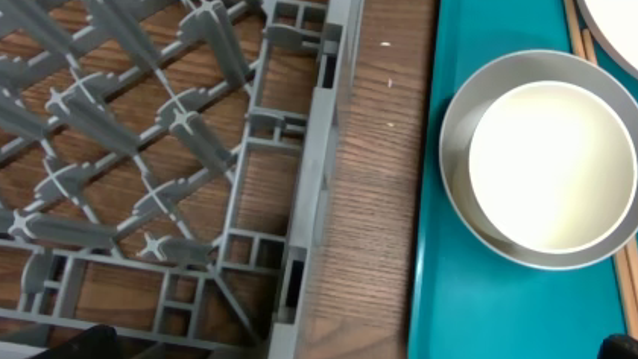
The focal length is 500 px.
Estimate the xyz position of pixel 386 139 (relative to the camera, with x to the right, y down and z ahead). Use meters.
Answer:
(0.043, -0.025, 0.307)

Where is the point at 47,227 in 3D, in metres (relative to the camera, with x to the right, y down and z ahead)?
(-0.128, 0.023, 0.244)

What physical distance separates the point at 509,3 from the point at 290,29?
0.497 ft

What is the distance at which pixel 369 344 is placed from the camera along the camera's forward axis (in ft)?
0.935

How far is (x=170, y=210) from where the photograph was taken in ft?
0.925

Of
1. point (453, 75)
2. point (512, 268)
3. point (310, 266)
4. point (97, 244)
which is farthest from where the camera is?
point (453, 75)

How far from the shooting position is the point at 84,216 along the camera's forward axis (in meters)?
0.293

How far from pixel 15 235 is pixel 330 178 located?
16.6cm

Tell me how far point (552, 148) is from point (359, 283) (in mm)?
136

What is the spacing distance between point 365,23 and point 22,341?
25.8cm

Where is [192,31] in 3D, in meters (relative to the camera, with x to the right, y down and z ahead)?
(-0.072, -0.085, 0.289)

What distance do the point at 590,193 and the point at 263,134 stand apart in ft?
0.581

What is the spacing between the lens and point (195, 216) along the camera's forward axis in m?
0.294

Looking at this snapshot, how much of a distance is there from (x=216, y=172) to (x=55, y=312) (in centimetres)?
11.0

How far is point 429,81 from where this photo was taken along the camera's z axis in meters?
0.314

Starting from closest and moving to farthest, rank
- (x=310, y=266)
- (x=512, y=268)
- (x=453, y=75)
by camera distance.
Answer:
(x=310, y=266) < (x=512, y=268) < (x=453, y=75)

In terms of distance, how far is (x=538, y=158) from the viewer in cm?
21.2

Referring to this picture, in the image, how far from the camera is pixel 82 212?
0.964 feet

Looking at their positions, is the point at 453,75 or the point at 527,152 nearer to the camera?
the point at 527,152

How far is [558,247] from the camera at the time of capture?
0.675 feet

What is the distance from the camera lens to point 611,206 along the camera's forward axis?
0.207 m

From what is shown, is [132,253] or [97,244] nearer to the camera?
[97,244]
